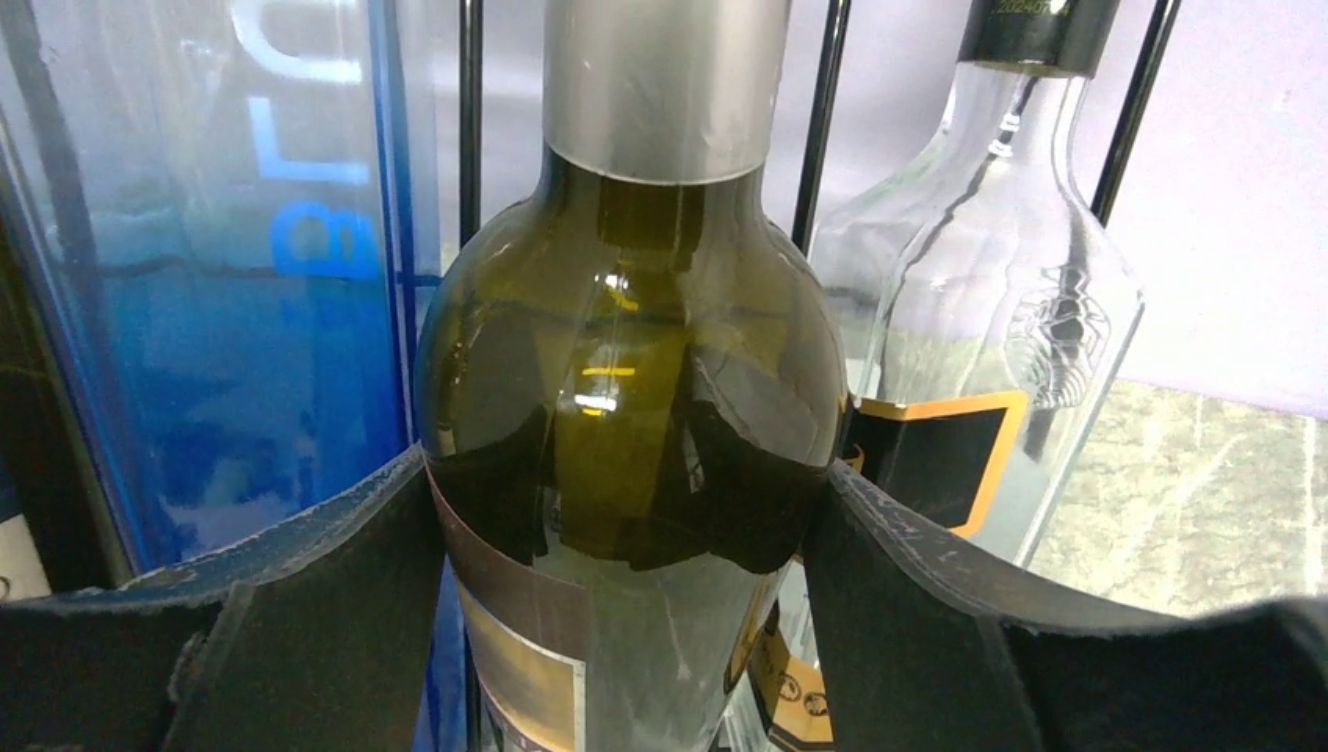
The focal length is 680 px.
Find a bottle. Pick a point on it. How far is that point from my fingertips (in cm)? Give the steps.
Where the fingertips would meet: at (634, 460), depth ~ 14.9 cm
Bottle: at (633, 395), depth ~ 8.5 cm
Ahead = object depth - fingertip depth = 8.5 - 14.9 = -6.4 cm
Right of the fingertips ~ 0.2 cm
Down from the fingertips ~ -1.6 cm
Straight-line distance = sqrt(ahead**2 + right**2 + down**2) = sqrt((-6.4)**2 + 0.2**2 + (-1.6)**2) = 6.6 cm
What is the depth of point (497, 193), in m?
0.275
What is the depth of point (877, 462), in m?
0.158
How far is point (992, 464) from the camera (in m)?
0.158
